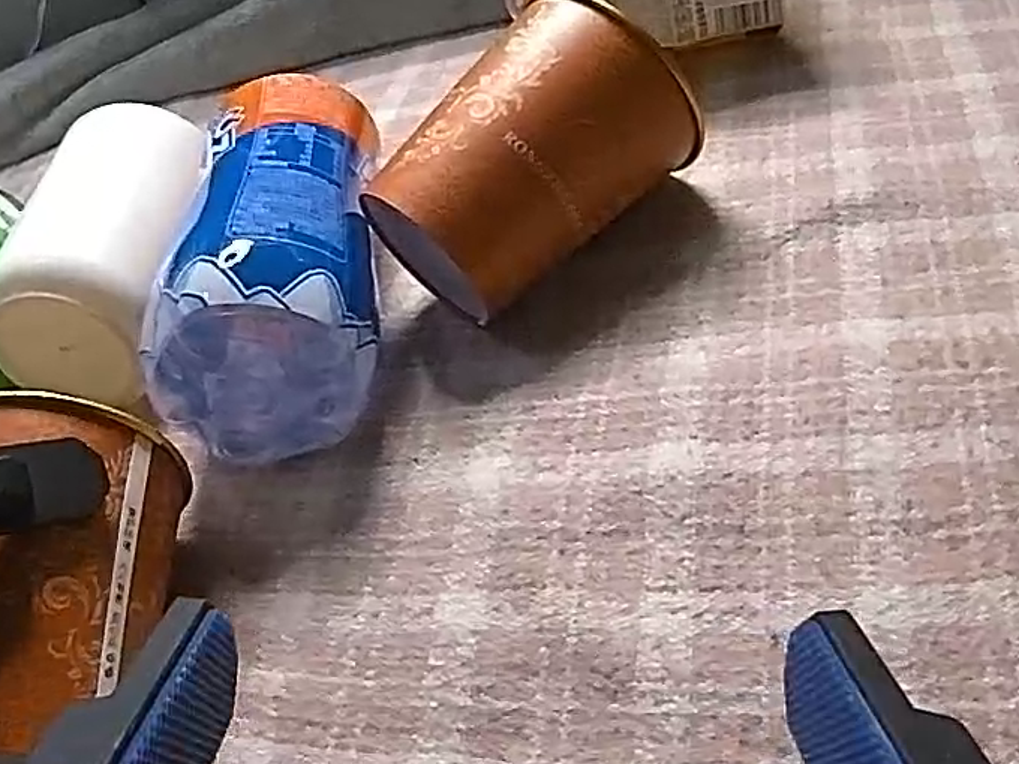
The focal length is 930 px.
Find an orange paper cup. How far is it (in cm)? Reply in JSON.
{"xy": [574, 113], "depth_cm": 24.5}
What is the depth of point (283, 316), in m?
0.221
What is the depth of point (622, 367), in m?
0.247
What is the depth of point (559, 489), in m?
0.224
